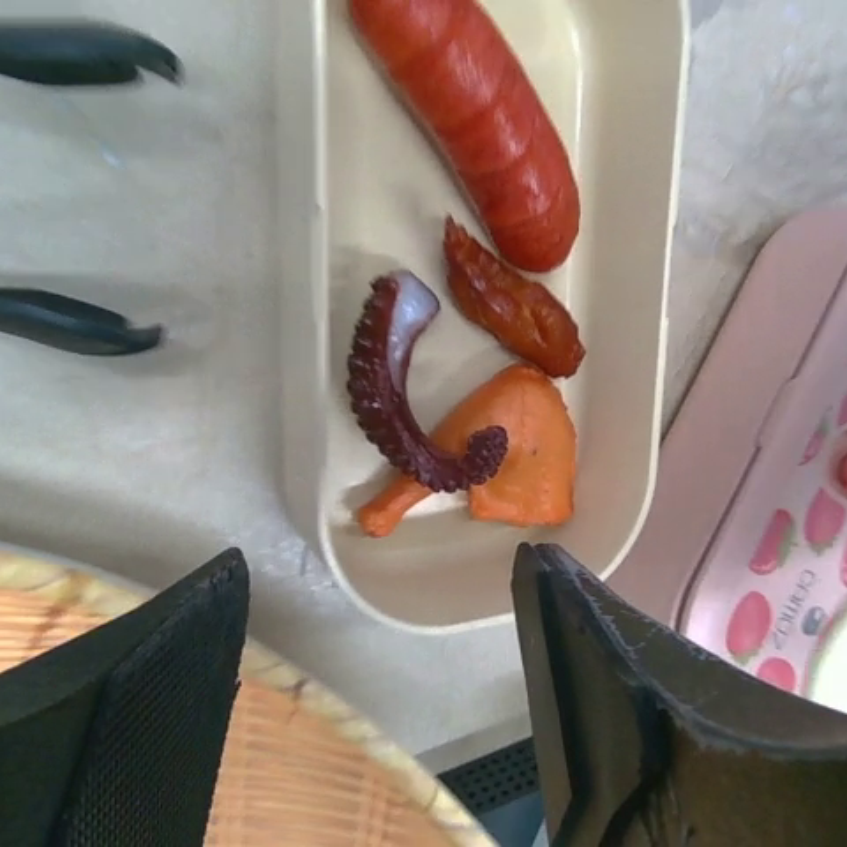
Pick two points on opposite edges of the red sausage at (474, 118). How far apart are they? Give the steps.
Actual size ≈ 2.8 cm
Edge pixels: (437, 143), (529, 84)
Size in pixels = √((529 - 437)² + (143 - 84)²) = 109 px
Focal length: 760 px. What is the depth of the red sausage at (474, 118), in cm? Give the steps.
Distance from the camera = focal length · actual size / size in pixels = 760 · 2.8 / 109 = 19.5 cm
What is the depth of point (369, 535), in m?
0.226
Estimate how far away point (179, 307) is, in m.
0.197
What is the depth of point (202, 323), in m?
0.200
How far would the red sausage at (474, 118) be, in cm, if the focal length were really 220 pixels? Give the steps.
Distance from the camera = focal length · actual size / size in pixels = 220 · 2.8 / 109 = 5.7 cm
